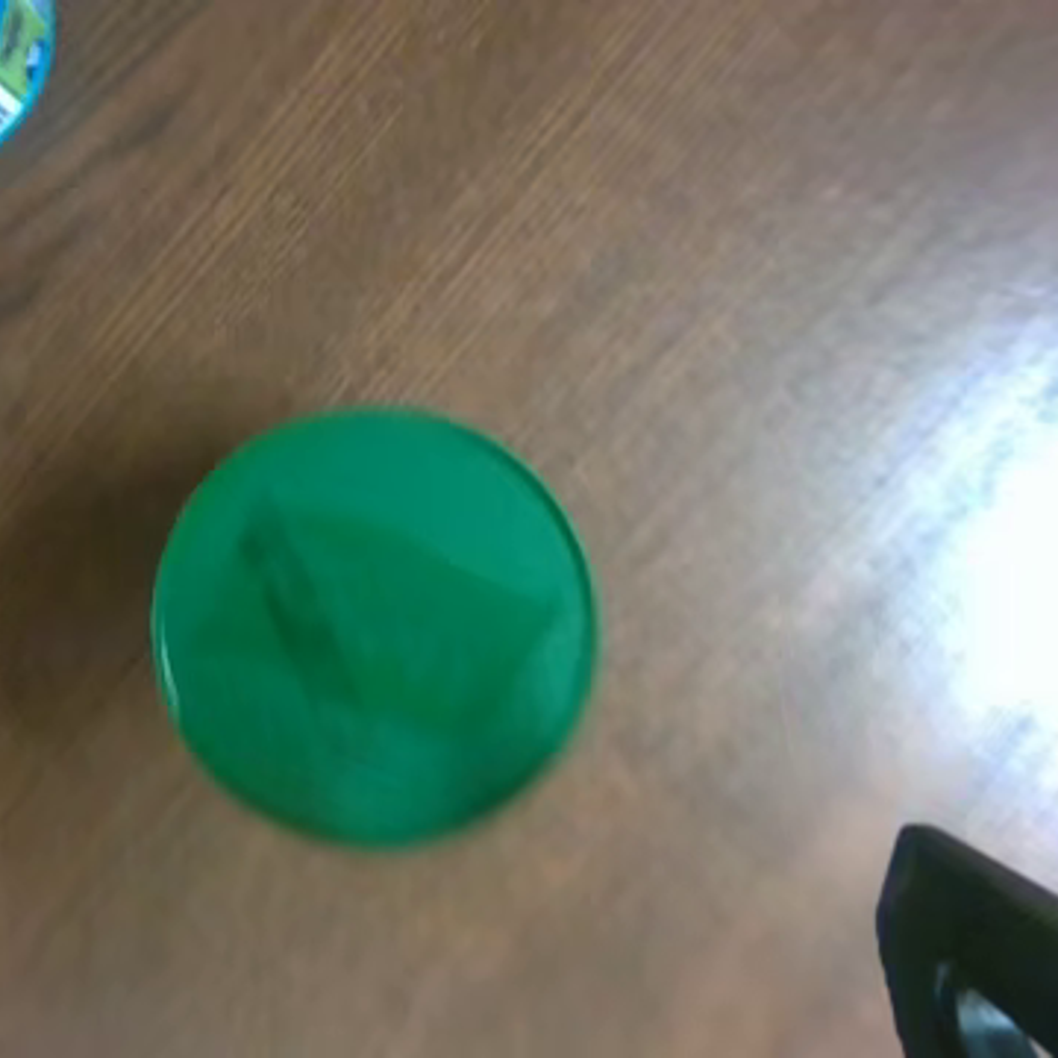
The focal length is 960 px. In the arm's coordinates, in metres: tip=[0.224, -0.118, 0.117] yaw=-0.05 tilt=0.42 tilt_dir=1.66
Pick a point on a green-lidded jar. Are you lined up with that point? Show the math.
Green-lidded jar: pixel (374, 586)
Spot straight below the gripper: (412, 762)
Gap right in the picture ≈ -0.006 m
Gap up in the picture ≈ 0.026 m
Picture right, in the arm's axes = (cos(yaw), sin(yaw)) = (cos(-0.05), sin(-0.05)) = (0.999, -0.050)
Picture up, in the arm's axes = (-sin(yaw), cos(yaw)) = (0.050, 0.999)
Move = gap right * picture right + gap up * picture up = -0.006 * (0.999, -0.050) + 0.026 * (0.050, 0.999) = (-0.005, 0.026) m
Goal = tip + move = (0.224, -0.118) + (-0.005, 0.026) = (0.219, -0.092) m
Length of the move = sqrt((-0.005)^2 + 0.026^2) = 0.026 m
Lined up (within 0.02 m)? 0.026 >= 0.02, so no
